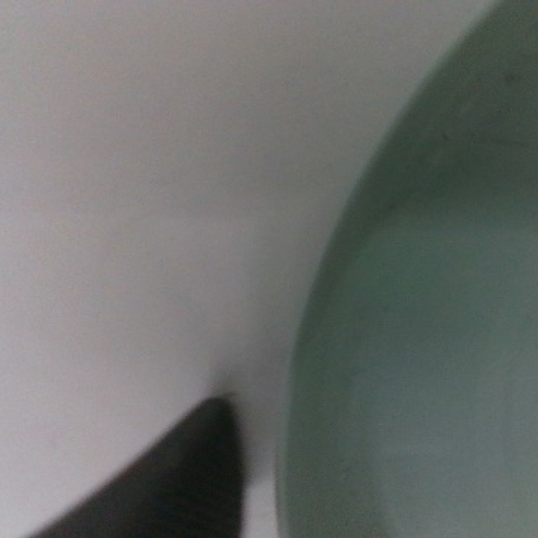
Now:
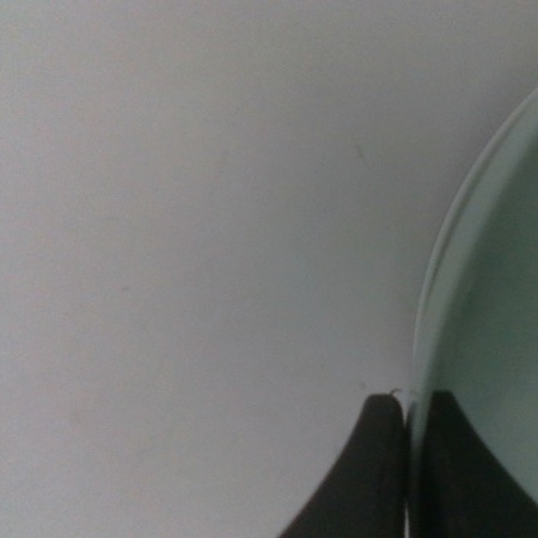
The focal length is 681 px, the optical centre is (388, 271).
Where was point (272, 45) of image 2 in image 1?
out of view
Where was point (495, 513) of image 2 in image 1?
on the gripper
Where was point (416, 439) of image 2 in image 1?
on the gripper
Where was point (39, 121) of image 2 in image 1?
out of view
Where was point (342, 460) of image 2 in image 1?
on the gripper
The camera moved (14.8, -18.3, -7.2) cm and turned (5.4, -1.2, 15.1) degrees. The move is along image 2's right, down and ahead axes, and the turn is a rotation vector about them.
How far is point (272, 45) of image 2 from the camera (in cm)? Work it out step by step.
In image 1: out of view, so can't triangulate
Depth by eye ≈ 18.1 cm
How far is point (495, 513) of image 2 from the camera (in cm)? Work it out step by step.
In image 1: it moves with the camera, so can't triangulate
Depth by eye ≈ 7.9 cm
